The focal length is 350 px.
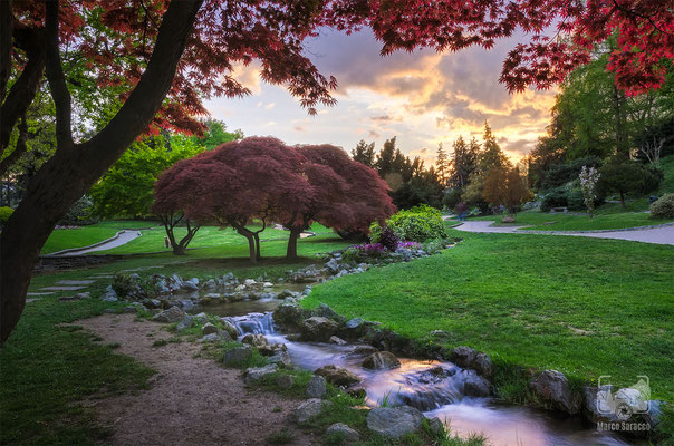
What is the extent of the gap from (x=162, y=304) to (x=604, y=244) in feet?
38.4

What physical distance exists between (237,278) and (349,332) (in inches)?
249

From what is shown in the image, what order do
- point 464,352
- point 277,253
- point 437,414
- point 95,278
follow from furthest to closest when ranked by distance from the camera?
point 277,253, point 95,278, point 464,352, point 437,414

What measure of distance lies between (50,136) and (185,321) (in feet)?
49.2

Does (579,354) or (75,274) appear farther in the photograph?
(75,274)

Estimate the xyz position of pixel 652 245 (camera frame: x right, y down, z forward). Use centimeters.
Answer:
(813, 59, 897)

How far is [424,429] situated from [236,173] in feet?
33.6

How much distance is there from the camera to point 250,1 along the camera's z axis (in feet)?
15.8

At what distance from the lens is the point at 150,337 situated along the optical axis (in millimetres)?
5184

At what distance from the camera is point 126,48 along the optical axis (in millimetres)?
6590

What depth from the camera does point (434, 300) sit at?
21.4 ft

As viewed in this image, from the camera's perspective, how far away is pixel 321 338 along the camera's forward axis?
5613 mm

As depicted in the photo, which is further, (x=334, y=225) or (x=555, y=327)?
(x=334, y=225)

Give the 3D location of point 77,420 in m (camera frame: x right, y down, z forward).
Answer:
(-2.03, 1.55, 2.71)

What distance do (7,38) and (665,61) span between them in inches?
1166

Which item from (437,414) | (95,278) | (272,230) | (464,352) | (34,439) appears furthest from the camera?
(272,230)

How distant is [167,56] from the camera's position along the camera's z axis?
275cm

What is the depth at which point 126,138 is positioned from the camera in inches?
107

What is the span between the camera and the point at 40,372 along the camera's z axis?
3.61 m

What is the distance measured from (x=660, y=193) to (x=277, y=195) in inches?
974

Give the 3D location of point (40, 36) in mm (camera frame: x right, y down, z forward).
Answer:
(-2672, -1686, 3137)

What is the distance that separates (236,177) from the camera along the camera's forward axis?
1166 centimetres

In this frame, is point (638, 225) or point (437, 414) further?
point (638, 225)
